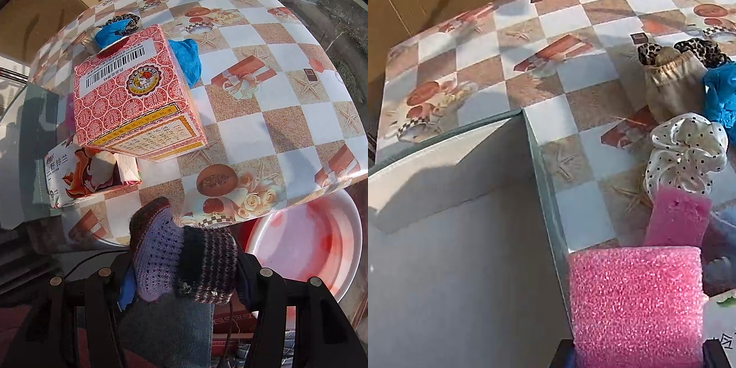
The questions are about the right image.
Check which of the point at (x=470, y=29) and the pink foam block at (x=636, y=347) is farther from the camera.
The point at (x=470, y=29).
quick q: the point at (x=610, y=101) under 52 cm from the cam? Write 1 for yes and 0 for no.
1
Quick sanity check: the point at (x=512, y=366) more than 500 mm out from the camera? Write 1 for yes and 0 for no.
0
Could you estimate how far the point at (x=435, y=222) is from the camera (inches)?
13.9 in.
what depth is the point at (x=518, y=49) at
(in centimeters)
47.4 cm.
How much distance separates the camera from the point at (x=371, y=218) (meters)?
0.337 m.
